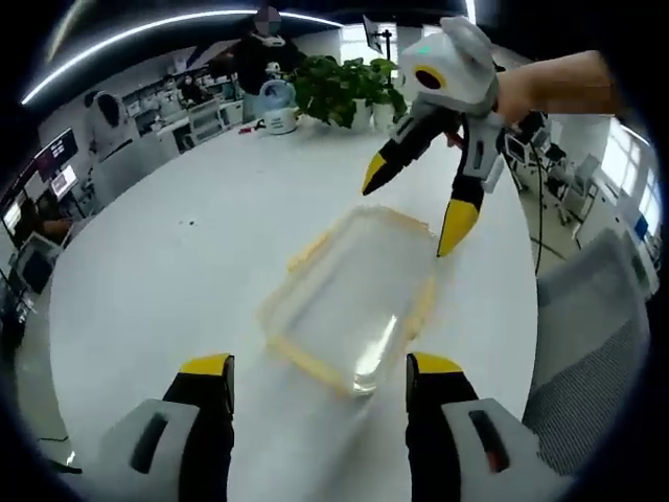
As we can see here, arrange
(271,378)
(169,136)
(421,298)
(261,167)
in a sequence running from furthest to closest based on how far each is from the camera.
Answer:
(169,136), (261,167), (421,298), (271,378)

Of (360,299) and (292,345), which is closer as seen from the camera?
(292,345)

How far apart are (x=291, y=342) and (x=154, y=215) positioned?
1.533 feet

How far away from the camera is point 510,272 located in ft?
0.83

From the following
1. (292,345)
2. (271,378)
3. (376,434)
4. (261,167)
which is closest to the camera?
(376,434)

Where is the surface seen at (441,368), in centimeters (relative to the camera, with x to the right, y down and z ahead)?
(5.0, 5.2, 8.1)

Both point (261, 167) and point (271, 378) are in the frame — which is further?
point (261, 167)

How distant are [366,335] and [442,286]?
0.12 metres

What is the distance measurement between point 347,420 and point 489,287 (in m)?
0.24

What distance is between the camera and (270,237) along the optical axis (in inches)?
12.68

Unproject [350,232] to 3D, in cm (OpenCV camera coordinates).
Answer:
(2.9, -3.1, 32.2)

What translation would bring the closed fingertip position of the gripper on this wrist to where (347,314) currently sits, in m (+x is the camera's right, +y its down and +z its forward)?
(0.021, 0.015, 0.109)

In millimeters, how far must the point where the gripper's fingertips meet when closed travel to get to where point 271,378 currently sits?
107

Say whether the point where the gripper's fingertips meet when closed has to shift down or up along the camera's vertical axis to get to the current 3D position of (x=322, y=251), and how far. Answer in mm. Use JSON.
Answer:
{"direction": "up", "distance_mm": 53}

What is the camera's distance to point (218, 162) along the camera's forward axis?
574 mm

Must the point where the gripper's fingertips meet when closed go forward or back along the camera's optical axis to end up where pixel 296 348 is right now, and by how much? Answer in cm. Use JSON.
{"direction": "forward", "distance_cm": 8.2}

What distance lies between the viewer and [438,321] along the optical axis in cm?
21.8

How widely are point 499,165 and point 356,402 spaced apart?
0.773 ft

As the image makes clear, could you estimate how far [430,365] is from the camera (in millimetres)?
86

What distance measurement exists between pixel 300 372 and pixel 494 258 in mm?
314

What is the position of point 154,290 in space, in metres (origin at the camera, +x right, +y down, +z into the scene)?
(-0.271, 0.056, 0.256)

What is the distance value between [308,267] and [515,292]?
0.977ft

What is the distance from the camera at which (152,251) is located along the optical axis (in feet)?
1.04

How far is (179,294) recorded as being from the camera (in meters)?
0.25

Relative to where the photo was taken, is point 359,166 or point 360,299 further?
point 359,166

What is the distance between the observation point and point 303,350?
205 millimetres

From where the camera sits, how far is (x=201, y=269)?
284 millimetres
